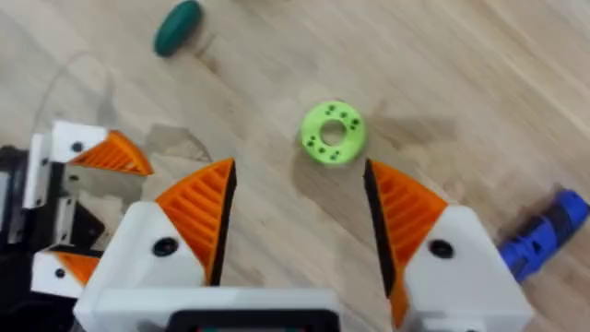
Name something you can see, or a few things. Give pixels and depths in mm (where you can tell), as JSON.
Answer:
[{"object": "green ring", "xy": [333, 134]}, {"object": "pod", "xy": [177, 27], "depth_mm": 468}]

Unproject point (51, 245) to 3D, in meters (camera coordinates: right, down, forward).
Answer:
(-0.261, 0.089, 0.355)

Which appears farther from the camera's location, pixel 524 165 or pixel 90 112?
pixel 90 112

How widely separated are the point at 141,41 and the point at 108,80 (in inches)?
3.14

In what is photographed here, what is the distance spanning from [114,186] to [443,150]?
499mm

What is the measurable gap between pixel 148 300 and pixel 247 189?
389 mm

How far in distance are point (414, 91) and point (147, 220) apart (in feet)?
1.367

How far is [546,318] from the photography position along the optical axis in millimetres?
489

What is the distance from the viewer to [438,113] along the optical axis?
1.573ft

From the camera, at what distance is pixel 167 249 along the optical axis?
14.7cm

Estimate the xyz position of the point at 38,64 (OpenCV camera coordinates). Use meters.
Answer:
(-0.402, -0.151, 0.520)

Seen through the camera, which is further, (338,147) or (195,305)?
(338,147)

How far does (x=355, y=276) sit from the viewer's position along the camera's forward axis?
506 mm

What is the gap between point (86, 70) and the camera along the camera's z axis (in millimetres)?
515

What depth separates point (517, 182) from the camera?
1.568 feet

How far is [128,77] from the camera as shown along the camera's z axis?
0.510 meters

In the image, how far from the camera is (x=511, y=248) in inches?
17.87

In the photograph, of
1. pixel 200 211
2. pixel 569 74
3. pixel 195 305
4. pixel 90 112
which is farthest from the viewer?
pixel 90 112
